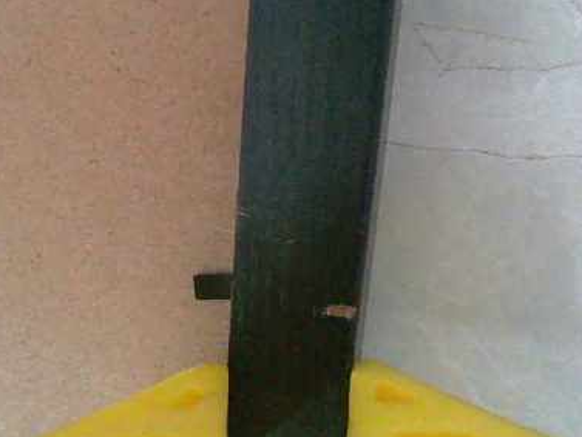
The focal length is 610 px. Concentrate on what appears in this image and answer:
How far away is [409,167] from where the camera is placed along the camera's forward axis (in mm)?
102

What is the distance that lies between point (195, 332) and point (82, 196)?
1.35 inches

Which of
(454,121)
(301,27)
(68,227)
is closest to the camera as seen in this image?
(301,27)

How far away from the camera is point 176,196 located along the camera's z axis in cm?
11.2

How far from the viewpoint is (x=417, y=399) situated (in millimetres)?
80

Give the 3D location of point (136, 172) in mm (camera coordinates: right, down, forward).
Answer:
(-29, -9, 112)

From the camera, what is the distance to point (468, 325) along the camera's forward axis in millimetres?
108

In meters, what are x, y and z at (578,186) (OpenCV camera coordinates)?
(0.046, -0.005, 0.097)

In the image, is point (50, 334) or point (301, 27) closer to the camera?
point (301, 27)

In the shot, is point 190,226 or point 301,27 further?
point 190,226

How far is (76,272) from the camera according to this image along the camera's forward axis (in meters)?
0.121

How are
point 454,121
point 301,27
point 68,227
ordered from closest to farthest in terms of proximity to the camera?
point 301,27
point 454,121
point 68,227

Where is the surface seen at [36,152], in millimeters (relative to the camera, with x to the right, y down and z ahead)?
(-50, -13, 115)

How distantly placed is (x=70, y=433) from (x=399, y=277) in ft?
0.194

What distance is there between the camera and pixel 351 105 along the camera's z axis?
0.261 feet

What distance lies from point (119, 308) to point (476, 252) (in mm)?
69

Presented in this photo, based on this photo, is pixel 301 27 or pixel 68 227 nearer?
pixel 301 27

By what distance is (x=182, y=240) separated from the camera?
0.375 ft

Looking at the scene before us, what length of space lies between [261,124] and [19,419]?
96mm

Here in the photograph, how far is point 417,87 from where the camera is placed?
0.098 meters

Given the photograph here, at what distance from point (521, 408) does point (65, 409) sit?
92mm

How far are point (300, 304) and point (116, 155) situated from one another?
0.048 m

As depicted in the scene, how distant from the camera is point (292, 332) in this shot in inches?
3.51
